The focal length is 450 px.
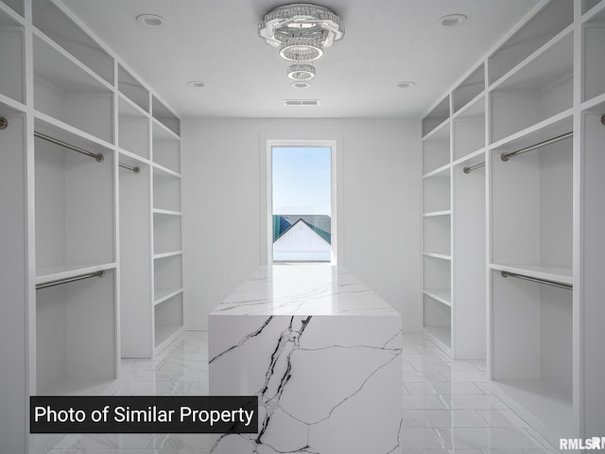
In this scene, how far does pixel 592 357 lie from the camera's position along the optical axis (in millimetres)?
2143

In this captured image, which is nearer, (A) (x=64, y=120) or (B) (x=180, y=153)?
(A) (x=64, y=120)

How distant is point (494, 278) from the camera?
3.31m

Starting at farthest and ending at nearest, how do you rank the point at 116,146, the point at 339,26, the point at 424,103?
1. the point at 424,103
2. the point at 116,146
3. the point at 339,26

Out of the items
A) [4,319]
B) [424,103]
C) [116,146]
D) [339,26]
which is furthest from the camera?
[424,103]

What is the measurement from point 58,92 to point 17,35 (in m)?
1.15

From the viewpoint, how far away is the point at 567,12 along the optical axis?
2330 mm

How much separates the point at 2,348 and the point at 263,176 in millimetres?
3480

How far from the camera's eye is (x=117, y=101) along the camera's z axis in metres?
3.35

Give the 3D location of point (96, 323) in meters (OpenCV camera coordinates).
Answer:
(-1.52, 0.72, 3.33)

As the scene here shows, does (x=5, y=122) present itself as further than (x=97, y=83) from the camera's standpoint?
No

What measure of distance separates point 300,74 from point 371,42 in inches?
21.2

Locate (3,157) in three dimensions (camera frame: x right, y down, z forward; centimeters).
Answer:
(-143, -33, 216)

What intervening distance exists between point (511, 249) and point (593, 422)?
1.40m

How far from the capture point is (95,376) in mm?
3359

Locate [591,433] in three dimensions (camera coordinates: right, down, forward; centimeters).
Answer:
(137, 98, 214)

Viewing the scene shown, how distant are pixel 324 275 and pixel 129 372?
76.8 inches

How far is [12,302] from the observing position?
215 cm

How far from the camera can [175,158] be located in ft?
17.0

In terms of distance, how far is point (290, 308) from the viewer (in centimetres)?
179

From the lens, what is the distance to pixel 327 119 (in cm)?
526

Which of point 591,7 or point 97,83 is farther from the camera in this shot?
point 97,83

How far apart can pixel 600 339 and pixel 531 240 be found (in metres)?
1.28
